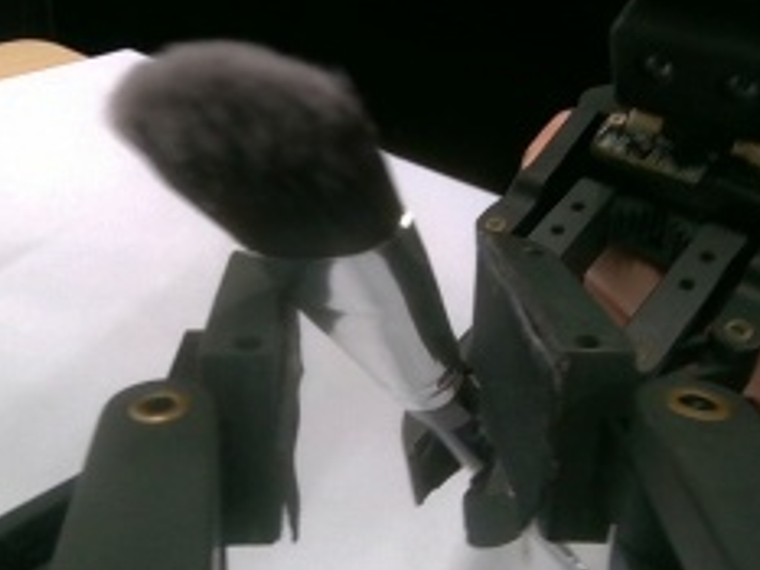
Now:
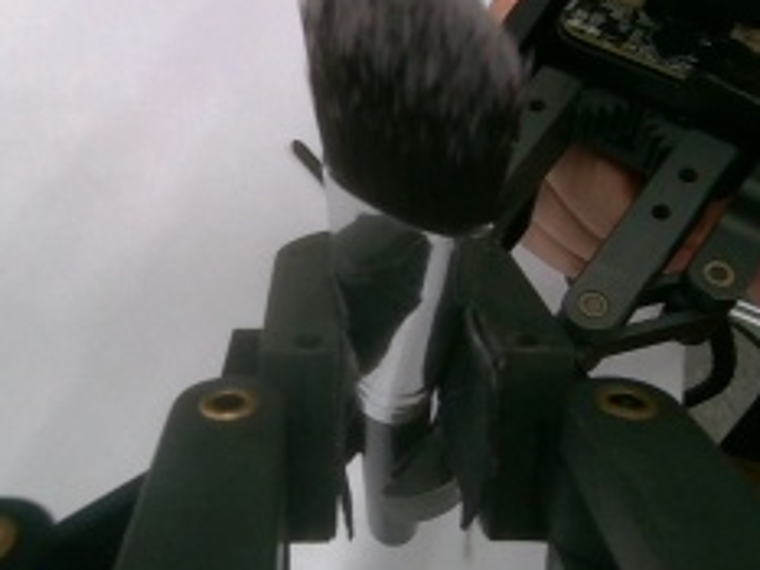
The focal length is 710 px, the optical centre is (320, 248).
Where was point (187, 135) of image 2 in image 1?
hidden
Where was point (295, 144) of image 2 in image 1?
hidden
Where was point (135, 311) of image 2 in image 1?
hidden
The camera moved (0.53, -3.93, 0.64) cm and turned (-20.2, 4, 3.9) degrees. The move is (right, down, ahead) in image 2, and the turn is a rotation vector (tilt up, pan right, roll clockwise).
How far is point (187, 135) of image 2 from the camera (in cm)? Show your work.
In image 1: hidden, so can't triangulate
Depth by eye ≈ 31.2 cm
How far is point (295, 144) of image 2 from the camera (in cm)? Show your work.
In image 1: hidden, so can't triangulate
Depth by eye ≈ 31.8 cm
